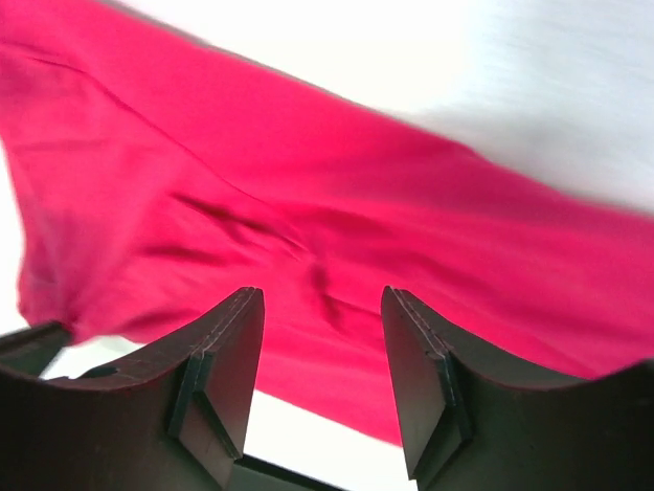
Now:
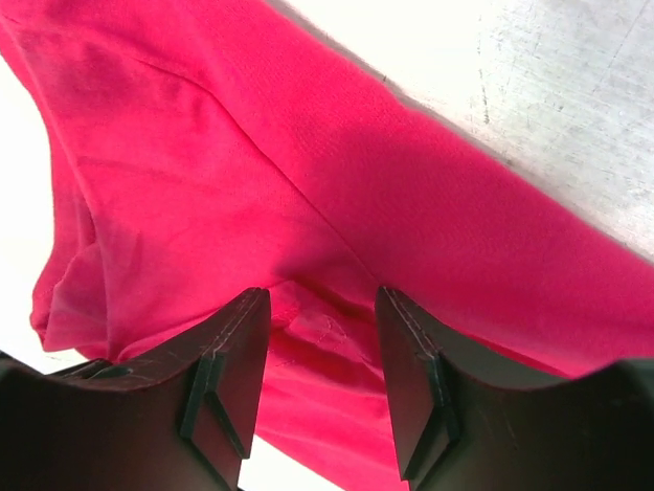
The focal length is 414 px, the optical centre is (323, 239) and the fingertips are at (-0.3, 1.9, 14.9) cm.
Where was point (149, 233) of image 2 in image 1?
[71, 203]
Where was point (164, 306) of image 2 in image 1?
[97, 263]
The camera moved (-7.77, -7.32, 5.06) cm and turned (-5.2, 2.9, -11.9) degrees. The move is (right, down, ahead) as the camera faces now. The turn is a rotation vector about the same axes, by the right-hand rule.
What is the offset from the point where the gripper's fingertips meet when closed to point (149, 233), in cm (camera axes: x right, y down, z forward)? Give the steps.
Match in image 1: (71, 203)
Lens distortion: small
Corrected for the turn = (71, 203) rotated by (5.2, -2.9, 11.9) degrees = (54, 107)
Shift in y = 107 - 233 = -126 px
Pixels from centre = 107 - 239 = -132 px
Depth = (focal length × move down - pixels from centre × move ahead) / shift = (414 × (-7.32) - (-132) × 5.06) / (-126) = (-3030.48 - (-667.92)) / (-126) = -2362.56 / (-126) = 18.8 cm
Right of the camera = (x - centre x) × depth / focal length = (149 - 323) × 18.8 / 414 = -7.9 cm
Down from the camera = (y - centre y) × depth / focal length = (233 - 239) × 18.8 / 414 = -0.3 cm
Offset = (right, down, depth) - fingertips = (-7.9, -0.3, 18.8) - (-0.3, 1.9, 14.9) = (-7.6, -2.2, 3.9) cm
If I closed now, would that point be between the fingertips? no
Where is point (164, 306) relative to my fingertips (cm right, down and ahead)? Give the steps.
Match in image 1: (97, 263)
Lens distortion: small
Corrected for the turn = (97, 263) rotated by (5.2, -2.9, 11.9) degrees = (72, 175)
Shift in y = 175 - 306 = -131 px
Pixels from centre = 175 - 239 = -64 px
Depth = (focal length × move down - pixels from centre × move ahead) / shift = (414 × (-7.32) - (-64) × 5.06) / (-131) = (-3030.48 - (-323.84)) / (-131) = -2706.64 / (-131) = 20.7 cm
Right of the camera = (x - centre x) × depth / focal length = (164 - 323) × 20.7 / 414 = -7.9 cm
Down from the camera = (y - centre y) × depth / focal length = (306 - 239) × 20.7 / 414 = 3.3 cm
Offset = (right, down, depth) - fingertips = (-7.9, 3.3, 20.7) - (-0.3, 1.9, 14.9) = (-7.6, 1.4, 5.8) cm
If I closed now, would that point be between the fingertips? no
